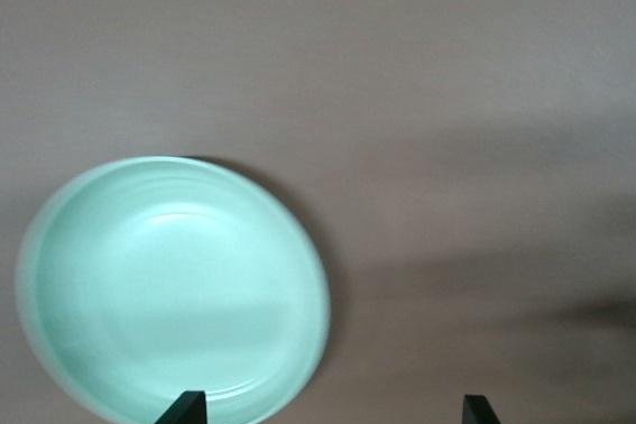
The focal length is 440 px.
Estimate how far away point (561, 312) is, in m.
0.322
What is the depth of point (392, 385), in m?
0.333
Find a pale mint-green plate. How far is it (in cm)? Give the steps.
Location: (171, 278)
Endpoints: (17, 285), (327, 304)
Apparent size = sqrt((327 - 17)^2 + (304 - 285)^2) = 311 px
Real size ≈ 20.5 cm
Depth = focal length * real size / apparent size = 440 * 20.5 / 311 = 29.0 cm
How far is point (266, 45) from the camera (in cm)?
27.3
